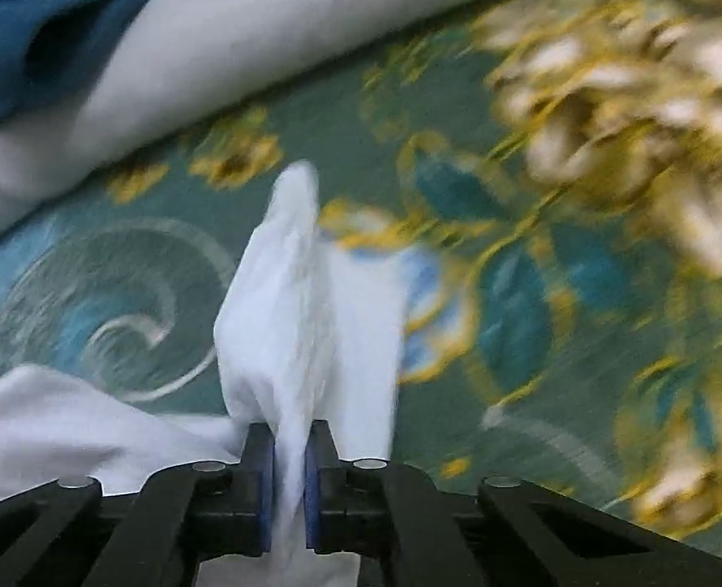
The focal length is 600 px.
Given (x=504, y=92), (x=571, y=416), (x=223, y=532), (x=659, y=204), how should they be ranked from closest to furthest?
(x=223, y=532) < (x=571, y=416) < (x=659, y=204) < (x=504, y=92)

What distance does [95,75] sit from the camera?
0.848 ft

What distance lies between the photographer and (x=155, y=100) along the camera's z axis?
0.269 m

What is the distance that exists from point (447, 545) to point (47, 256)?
0.271 meters

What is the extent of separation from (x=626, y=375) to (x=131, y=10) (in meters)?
0.283

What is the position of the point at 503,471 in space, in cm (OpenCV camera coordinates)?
(5.4, 6.6, 21.8)

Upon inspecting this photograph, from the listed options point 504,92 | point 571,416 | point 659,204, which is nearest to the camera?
point 571,416

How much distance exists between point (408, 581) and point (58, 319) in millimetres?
249

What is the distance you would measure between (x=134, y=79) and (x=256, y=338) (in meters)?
0.174

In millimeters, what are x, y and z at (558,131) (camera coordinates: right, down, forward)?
(95, -76, 273)

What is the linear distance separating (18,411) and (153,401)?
0.094m

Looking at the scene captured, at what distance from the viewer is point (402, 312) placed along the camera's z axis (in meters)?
0.246

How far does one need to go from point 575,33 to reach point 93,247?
277mm

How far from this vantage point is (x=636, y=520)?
0.203 metres

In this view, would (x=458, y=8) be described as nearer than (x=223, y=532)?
No

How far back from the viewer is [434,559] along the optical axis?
0.069 m

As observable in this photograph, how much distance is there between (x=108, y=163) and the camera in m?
0.285

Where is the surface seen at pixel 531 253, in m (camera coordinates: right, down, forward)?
(0.073, -0.017, 0.251)

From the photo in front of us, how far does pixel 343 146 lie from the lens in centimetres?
28.3

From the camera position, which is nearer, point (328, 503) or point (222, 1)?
point (328, 503)

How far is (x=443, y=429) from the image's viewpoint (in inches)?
8.92

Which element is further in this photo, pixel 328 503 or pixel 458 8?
pixel 458 8

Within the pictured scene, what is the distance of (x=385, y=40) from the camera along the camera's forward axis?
306 millimetres
